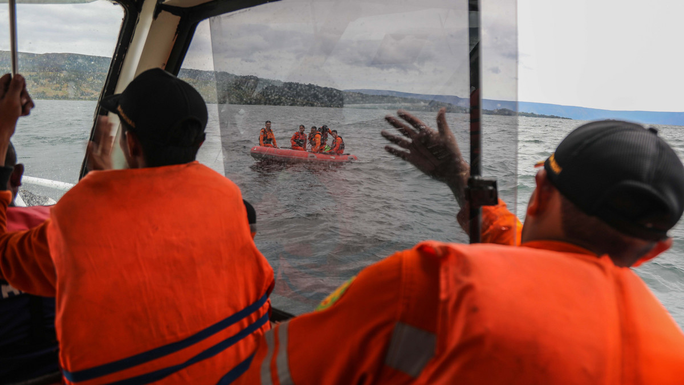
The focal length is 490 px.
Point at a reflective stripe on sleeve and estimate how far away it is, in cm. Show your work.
Pixel: (410, 348)
Opposite edges: (399, 371), (420, 329)
Size in pixels = sqrt((420 - 399)**2 + (371 - 329)**2) = 47 px
Actual size ~ 6.7 cm
Distance from the camera = focal length * actual size / size in pixels = 490 * 6.7 / 47 = 69.9 cm
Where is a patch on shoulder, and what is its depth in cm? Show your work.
Pixel: (334, 295)
Opposite edges: (313, 310), (355, 276)
Size in pixels = sqrt((355 - 313)**2 + (310 - 276)**2) = 54 px
Actual size ~ 8.7 cm
Distance from the camera = focal length * actual size / size in pixels = 490 * 8.7 / 54 = 78.9 cm
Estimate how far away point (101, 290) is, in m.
0.980
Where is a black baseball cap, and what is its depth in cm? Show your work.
Pixel: (157, 104)
Opposite edges: (100, 102), (205, 106)
Size in pixels = sqrt((205 - 100)**2 + (106 - 102)**2) = 105 px
Actual size ~ 24.9 cm
Distance from the camera = focal length * actual size / size in pixels = 490 * 24.9 / 105 = 116.2 cm
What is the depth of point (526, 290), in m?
0.635
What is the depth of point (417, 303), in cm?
69.8
